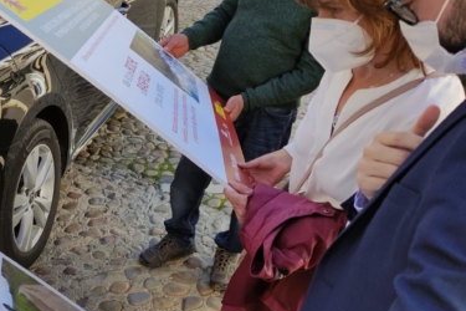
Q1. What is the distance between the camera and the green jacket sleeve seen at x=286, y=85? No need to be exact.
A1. It's 346 centimeters away.

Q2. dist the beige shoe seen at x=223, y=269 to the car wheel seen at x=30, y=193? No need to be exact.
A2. Close to 98 centimeters.

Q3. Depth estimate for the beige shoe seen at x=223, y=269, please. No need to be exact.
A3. I'd say 418 centimeters.

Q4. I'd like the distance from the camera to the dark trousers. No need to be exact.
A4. I'd say 399 centimeters.

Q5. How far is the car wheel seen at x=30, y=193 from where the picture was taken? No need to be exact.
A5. The car wheel seen at x=30, y=193 sits about 393 centimeters away.

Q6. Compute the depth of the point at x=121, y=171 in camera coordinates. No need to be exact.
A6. Depth: 519 centimeters.

